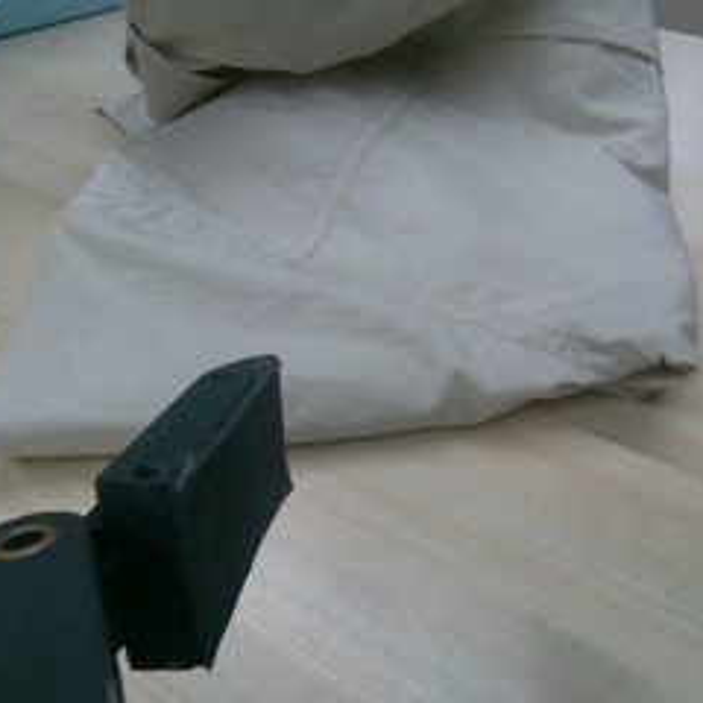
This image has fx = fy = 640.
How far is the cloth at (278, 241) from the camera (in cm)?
21.9
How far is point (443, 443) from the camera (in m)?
0.16
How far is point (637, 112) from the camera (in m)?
0.26
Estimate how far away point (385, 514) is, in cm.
14.3
